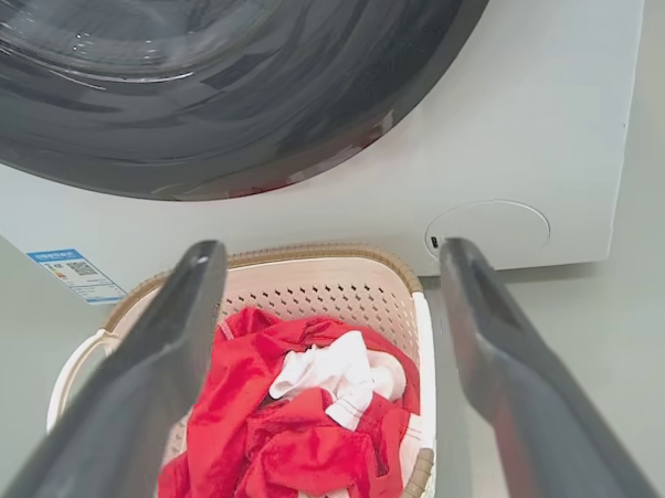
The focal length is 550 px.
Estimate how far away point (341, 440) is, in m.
0.421
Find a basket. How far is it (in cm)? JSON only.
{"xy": [349, 282], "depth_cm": 47.8}
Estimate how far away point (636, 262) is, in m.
0.552
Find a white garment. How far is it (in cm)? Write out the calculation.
Location: (349, 370)
Edge pixels: (289, 353), (398, 399)
Size in pixels = √((398 - 289)² + (399 - 353)²) = 118 px
Physical size ≈ 10.6 cm
Distance = focal length · physical size / size in pixels = 550 · 10.6 / 118 = 49.4 cm
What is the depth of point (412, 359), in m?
0.481
